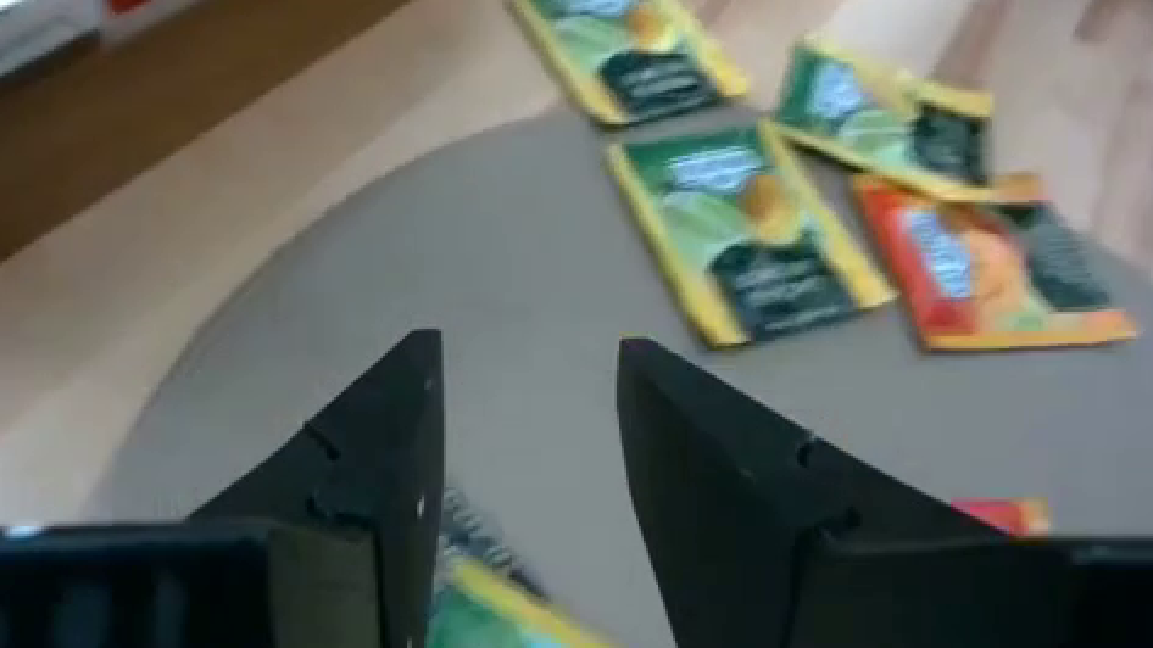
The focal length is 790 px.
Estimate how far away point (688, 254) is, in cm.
23.9
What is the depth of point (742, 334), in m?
0.226
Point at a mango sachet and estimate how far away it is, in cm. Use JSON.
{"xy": [769, 271], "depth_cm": 23.9}
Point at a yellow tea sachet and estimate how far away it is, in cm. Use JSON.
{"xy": [898, 125], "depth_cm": 28.6}
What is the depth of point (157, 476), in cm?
18.2
